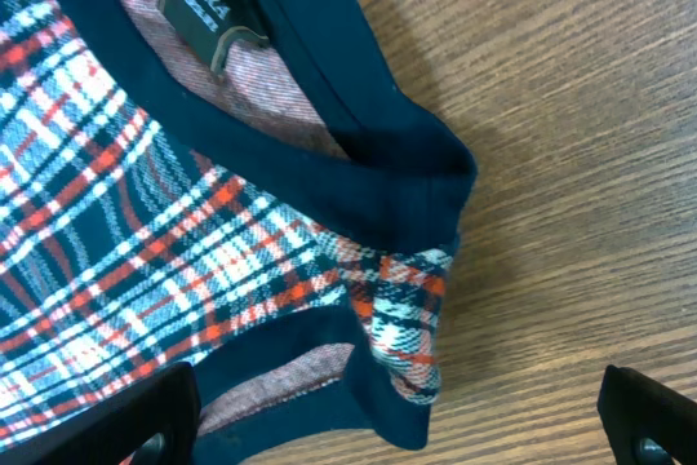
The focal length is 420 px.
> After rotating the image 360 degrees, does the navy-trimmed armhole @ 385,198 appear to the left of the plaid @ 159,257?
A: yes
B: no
B
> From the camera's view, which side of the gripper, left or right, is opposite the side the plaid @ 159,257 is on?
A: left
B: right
B
